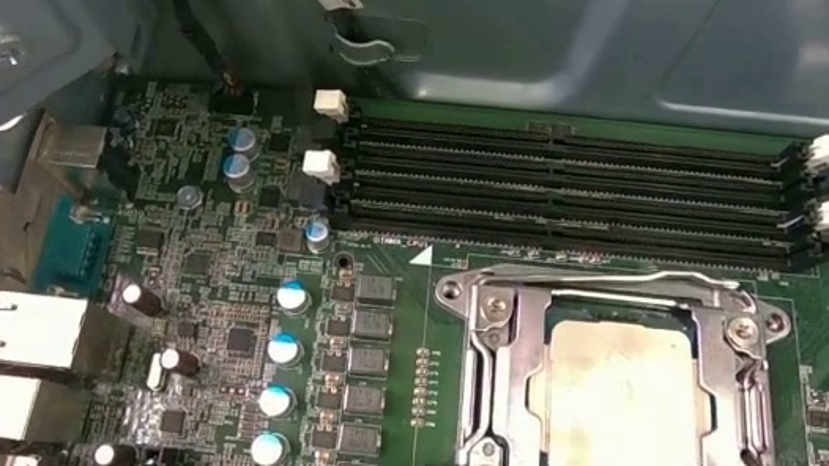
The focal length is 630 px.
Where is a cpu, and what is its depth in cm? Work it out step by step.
Pixel: (623, 400)
Edge pixels: (530, 404), (697, 411)
Apparent size = √((697 − 530)² + (411 − 404)²) = 167 px
Physical size ≈ 4.4 cm
Distance from the camera = focal length × physical size ÷ apparent size = 630 × 4.4 ÷ 167 = 16.6 cm
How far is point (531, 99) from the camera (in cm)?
20.1
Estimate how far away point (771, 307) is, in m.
0.180
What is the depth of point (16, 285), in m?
0.162
